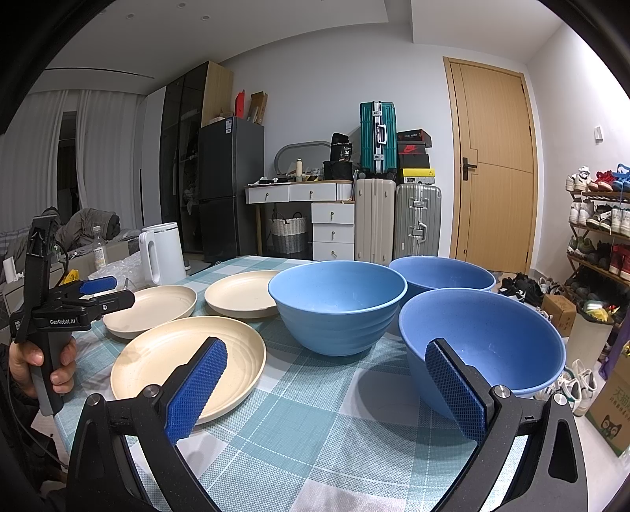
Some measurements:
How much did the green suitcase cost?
Can't tell from the photo.

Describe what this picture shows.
A fisheye view from a gripper shows blue bowls and cream plates on a table, with a hand holding another gripper at the left and suitcases, a door and a shoe rack in the room behind.

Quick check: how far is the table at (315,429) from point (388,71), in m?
3.19

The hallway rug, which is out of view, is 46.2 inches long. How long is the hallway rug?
The hallway rug is 46.2 inches long.

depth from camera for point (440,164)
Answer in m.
2.27

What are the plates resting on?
They are on a table covered with a blue, green and white checked cloth.

